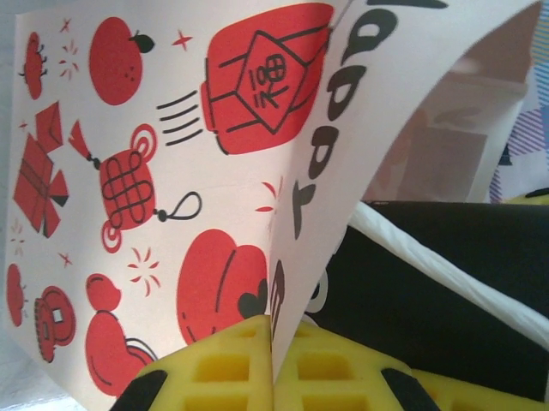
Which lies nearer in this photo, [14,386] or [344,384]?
[344,384]

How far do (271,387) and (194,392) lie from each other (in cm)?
1.3

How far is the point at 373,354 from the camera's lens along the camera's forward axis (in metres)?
0.07

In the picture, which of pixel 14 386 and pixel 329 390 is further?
pixel 14 386

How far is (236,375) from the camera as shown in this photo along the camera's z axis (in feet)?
0.23

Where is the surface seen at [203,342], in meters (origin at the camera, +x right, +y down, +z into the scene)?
(-0.014, 0.030, 0.073)

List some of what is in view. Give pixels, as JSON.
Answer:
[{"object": "white paper bag", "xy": [171, 172]}]

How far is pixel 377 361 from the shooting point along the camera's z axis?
6.5 centimetres

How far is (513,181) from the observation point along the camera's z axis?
713mm

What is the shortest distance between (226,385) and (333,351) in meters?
0.02

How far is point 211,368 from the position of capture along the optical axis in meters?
0.07

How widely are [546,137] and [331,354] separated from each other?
82.0 cm

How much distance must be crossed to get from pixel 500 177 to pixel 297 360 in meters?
0.84

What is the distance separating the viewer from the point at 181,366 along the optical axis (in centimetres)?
6.5

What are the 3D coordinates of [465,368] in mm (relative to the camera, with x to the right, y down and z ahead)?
(44, 36, 75)

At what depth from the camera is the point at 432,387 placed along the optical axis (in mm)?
67

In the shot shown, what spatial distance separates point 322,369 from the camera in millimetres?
71
